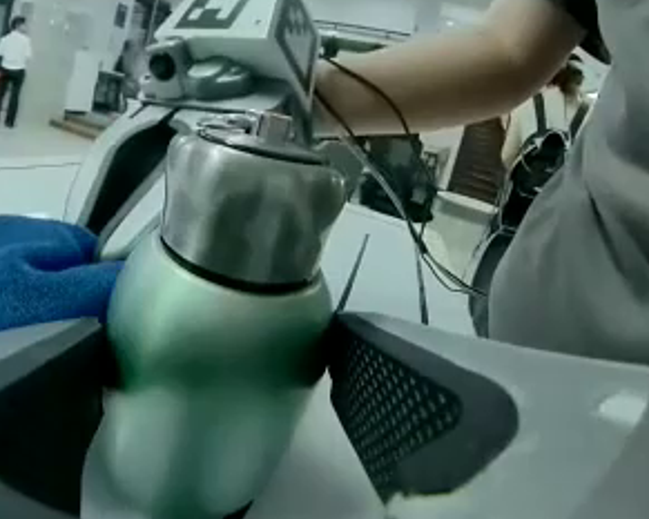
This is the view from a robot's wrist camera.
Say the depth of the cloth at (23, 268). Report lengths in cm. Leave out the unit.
8.2
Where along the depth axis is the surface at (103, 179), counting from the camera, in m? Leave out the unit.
0.138
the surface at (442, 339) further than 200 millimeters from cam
Nope
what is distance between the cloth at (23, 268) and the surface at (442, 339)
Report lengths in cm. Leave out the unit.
12.0
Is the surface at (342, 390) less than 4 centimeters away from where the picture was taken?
Nope
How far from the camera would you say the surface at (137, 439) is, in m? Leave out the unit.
0.085
